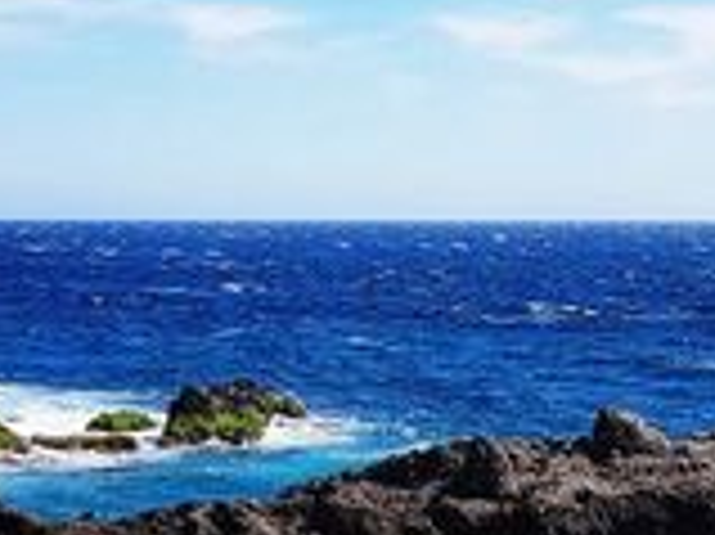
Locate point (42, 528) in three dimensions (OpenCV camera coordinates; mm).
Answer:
(-7794, 6527, 52483)

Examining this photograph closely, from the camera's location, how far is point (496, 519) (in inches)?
2205

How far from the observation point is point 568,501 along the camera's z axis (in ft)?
187

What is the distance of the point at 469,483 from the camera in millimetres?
58770

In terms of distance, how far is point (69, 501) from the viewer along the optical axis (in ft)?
239

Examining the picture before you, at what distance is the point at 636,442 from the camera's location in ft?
206

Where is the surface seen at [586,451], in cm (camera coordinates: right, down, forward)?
(711, 571, 6297)

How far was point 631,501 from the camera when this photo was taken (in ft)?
188

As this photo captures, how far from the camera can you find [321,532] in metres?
52.7

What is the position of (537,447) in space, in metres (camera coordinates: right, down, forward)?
(5.71, 5.69, 64.44)

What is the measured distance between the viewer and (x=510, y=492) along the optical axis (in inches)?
2266

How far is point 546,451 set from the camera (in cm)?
6354
